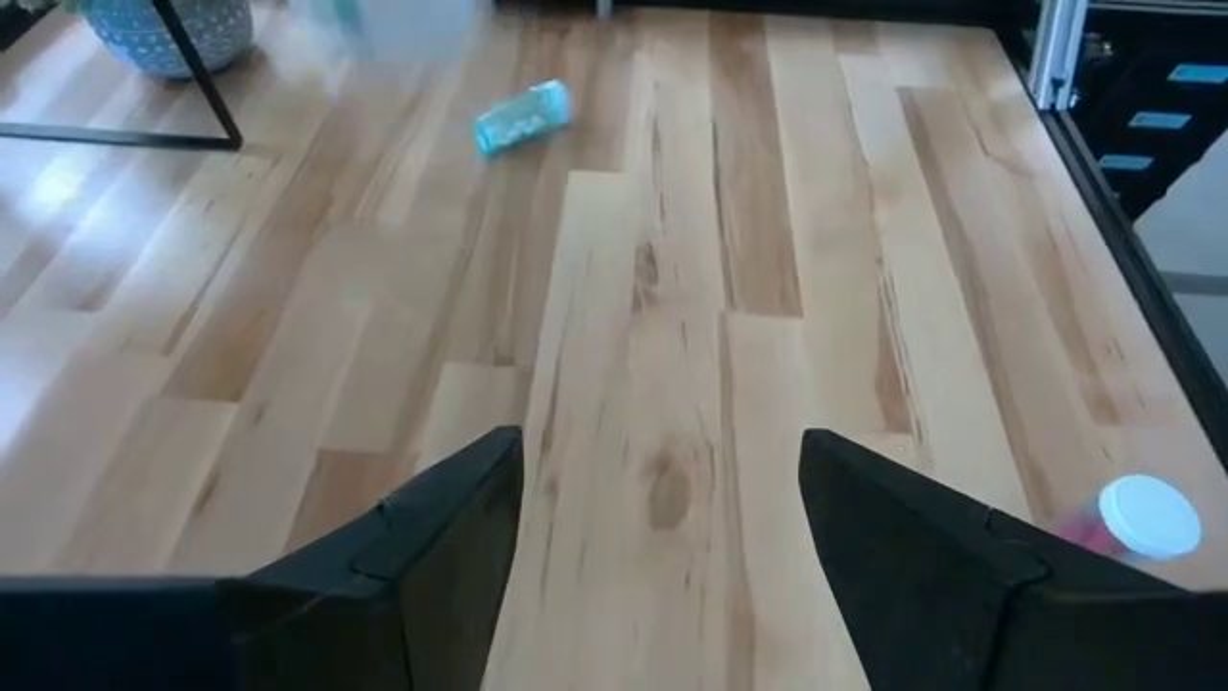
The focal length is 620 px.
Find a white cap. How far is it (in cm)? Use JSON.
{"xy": [1148, 515], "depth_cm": 20.1}
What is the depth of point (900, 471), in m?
0.087
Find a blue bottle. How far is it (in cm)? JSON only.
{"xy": [530, 114], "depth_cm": 38.9}
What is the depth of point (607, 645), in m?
0.231
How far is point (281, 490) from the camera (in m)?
0.261
